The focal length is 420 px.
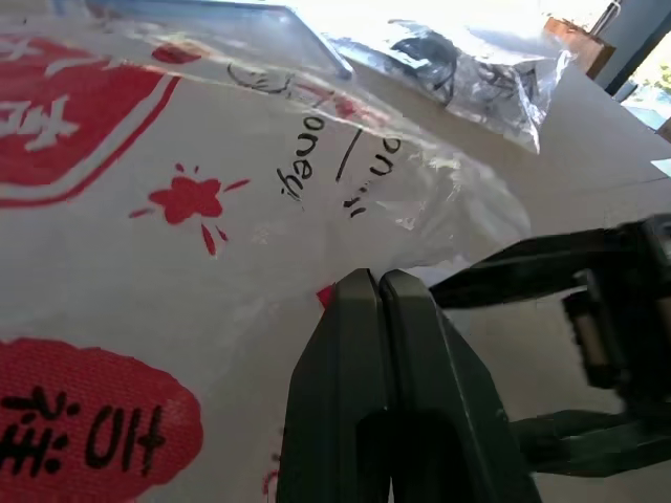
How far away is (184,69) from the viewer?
11.6 centimetres

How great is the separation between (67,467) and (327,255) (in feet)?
0.24

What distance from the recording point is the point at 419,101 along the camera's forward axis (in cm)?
47.9

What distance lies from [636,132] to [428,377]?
758mm

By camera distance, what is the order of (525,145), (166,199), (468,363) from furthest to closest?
(525,145), (166,199), (468,363)

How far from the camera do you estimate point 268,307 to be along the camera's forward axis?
0.11 metres

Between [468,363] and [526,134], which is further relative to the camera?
[526,134]

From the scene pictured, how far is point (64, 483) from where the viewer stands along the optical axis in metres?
0.07

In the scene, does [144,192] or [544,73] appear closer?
[144,192]

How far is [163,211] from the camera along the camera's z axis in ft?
0.36

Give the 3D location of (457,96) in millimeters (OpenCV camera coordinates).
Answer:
(150, -187, 493)

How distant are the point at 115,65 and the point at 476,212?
10.9 centimetres

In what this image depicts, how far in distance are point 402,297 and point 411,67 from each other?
490 mm

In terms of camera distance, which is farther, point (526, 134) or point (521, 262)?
point (526, 134)

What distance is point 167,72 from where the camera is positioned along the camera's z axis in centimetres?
11.4

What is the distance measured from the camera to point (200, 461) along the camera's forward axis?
88mm

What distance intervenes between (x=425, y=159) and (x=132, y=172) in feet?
0.27

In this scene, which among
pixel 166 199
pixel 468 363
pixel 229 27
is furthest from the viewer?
pixel 229 27

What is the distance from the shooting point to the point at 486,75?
503mm

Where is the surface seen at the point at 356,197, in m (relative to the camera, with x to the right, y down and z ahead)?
(0.007, -0.015, 0.116)

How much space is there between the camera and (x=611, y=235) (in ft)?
0.41

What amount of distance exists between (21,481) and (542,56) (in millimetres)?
663

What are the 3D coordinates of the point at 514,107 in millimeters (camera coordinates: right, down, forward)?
(219, -176, 494)
